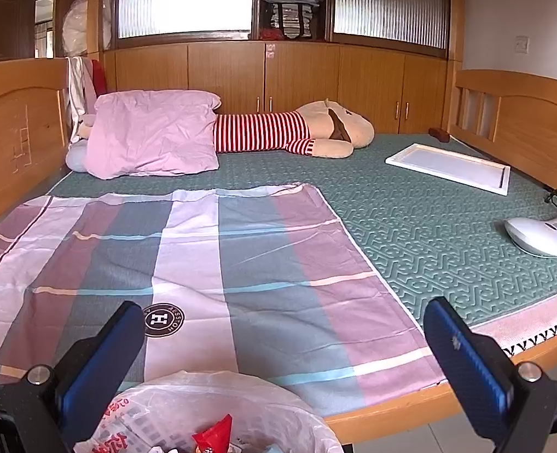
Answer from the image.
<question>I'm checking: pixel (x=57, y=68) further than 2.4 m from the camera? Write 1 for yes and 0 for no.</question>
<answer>0</answer>
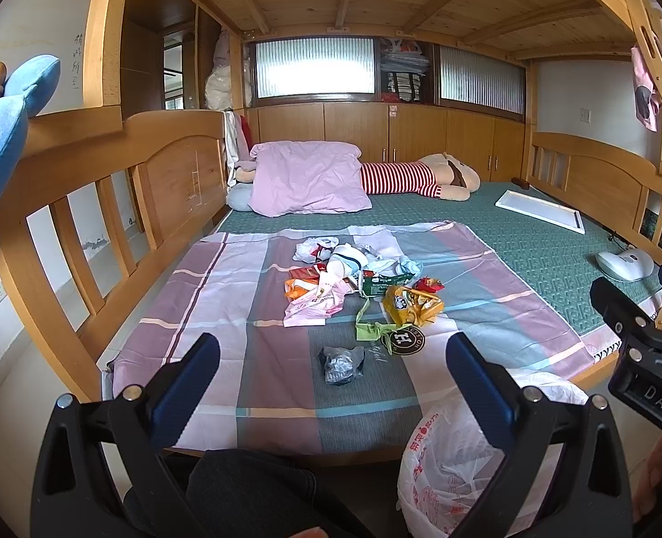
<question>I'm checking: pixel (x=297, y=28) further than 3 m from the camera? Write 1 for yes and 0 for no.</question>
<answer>0</answer>
